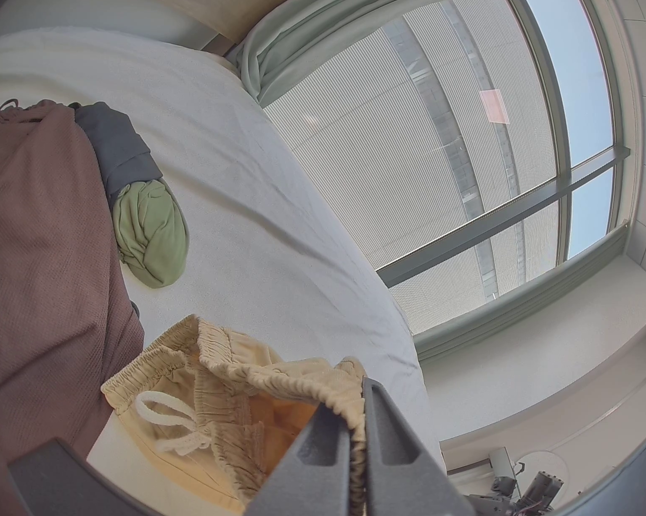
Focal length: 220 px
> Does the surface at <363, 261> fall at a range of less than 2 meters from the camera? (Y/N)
Y
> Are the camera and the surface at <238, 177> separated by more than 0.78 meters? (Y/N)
N
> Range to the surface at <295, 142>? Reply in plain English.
The surface at <295, 142> sits about 1.098 meters away.
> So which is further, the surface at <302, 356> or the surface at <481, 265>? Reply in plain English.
Looks like the surface at <481, 265>.
